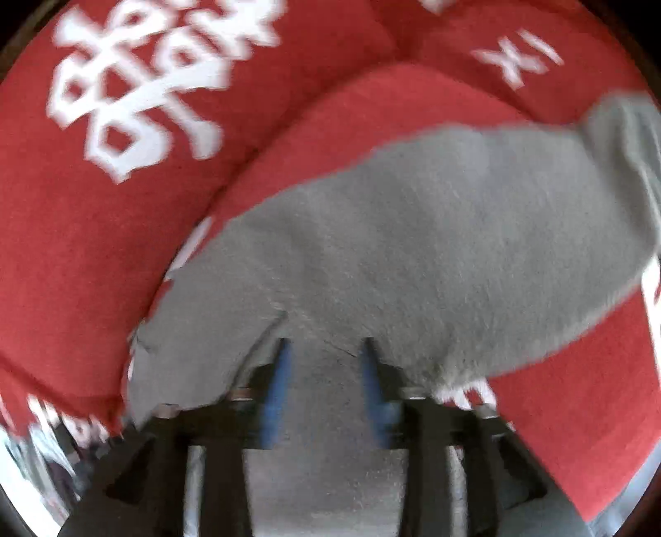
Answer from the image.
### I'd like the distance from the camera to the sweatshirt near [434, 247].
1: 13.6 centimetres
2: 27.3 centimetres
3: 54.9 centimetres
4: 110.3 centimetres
1

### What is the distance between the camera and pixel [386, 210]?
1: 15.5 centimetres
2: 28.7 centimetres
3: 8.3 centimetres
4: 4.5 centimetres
1

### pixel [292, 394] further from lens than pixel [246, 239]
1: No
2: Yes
1

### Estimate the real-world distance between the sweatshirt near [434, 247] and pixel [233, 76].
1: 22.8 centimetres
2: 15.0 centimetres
1

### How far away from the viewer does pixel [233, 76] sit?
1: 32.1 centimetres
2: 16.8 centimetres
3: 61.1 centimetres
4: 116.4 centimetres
2

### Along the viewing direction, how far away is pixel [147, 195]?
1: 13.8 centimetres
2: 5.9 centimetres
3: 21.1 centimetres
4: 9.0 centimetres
3

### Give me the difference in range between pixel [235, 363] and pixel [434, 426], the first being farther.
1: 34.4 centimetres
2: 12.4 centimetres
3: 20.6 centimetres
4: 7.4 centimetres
2

